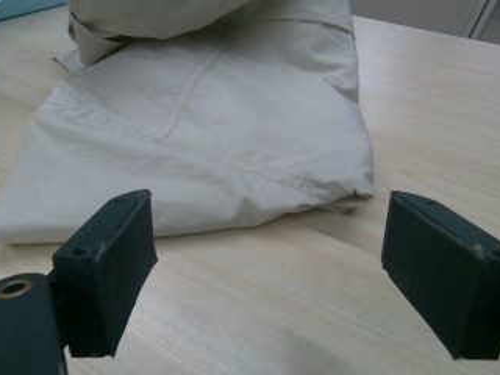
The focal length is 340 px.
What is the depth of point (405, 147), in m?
0.227
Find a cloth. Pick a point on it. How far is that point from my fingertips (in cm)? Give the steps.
Where the fingertips would meet: at (263, 207), depth ≈ 11.2 cm
Cloth: at (211, 117), depth ≈ 20.6 cm
Ahead = object depth - fingertip depth = 20.6 - 11.2 = 9.4 cm
Right of the fingertips ≈ -2.4 cm
Down from the fingertips ≈ -4.9 cm
Total distance = sqrt(ahead^2 + right^2 + down^2) = sqrt(9.4^2 + (-2.4)^2 + (-4.9)^2) = 10.9 cm
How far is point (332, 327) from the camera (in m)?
0.129
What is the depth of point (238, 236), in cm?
15.9
